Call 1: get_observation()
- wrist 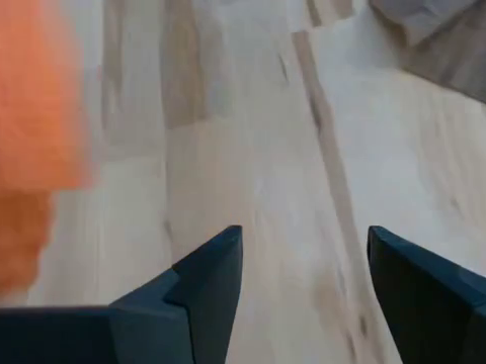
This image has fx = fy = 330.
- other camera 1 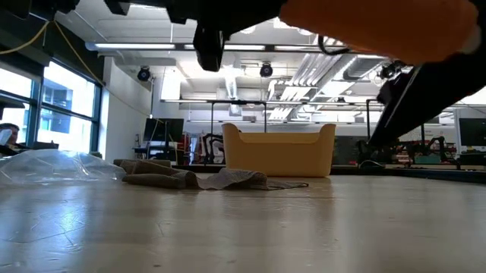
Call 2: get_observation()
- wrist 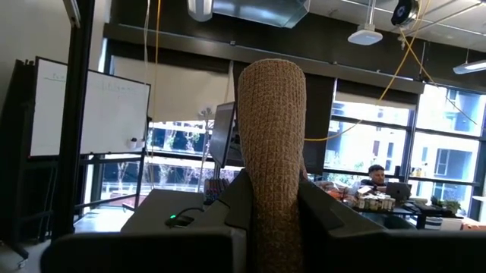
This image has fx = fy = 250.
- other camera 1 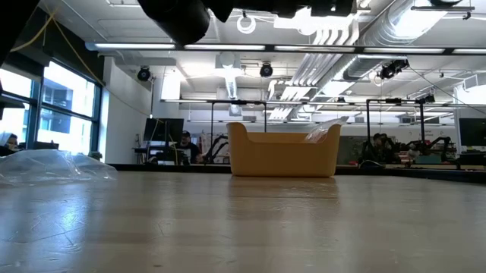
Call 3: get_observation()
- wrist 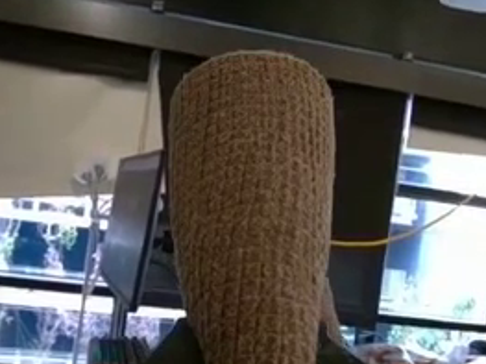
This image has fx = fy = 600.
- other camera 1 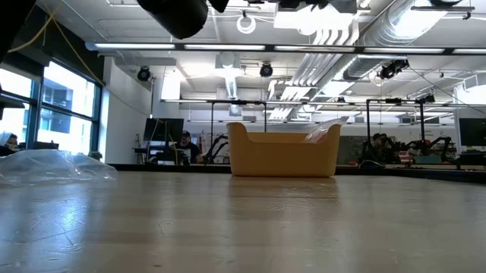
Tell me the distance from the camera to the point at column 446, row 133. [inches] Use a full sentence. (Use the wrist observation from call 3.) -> The point at column 446, row 133 is at a depth of 156.2 in.
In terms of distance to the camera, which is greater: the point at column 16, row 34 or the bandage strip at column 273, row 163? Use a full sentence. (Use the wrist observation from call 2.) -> In terms of distance to the camera, between the point at column 16, row 34 and the bandage strip at column 273, row 163 the larger belongs to the point at column 16, row 34.
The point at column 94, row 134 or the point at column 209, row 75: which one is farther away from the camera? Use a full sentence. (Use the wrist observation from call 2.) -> Ranking the point at column 94, row 134 and the point at column 209, row 75 by depth, the farther comes out as the point at column 209, row 75.
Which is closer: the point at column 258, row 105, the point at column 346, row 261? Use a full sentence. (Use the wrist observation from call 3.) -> Comparing the point at column 258, row 105 with the point at column 346, row 261, the nearer to the camera is the point at column 258, row 105.
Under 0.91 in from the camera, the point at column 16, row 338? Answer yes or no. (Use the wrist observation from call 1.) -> no
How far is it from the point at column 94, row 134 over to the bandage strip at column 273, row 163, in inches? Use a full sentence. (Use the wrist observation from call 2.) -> The Euclidean distance from the point at column 94, row 134 to the bandage strip at column 273, row 163 measures 116.3 in.
